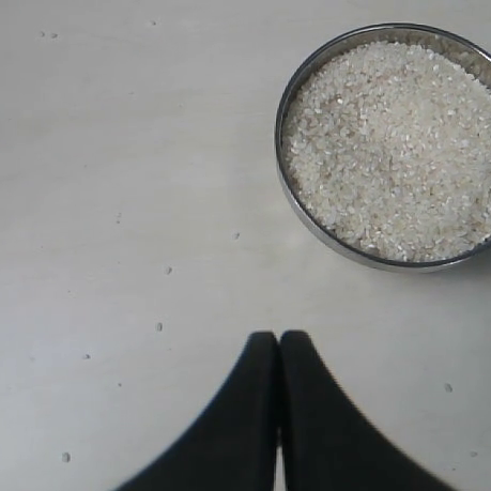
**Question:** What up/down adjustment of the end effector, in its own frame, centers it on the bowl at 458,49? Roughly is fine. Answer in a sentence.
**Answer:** The up/down move of the end effector in its own frame that lines it up with the bowl at 458,49 is 6 cm up.

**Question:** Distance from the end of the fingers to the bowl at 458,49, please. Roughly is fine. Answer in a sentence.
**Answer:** The gap between the jaw tips and the bowl at 458,49 is about 24 cm.

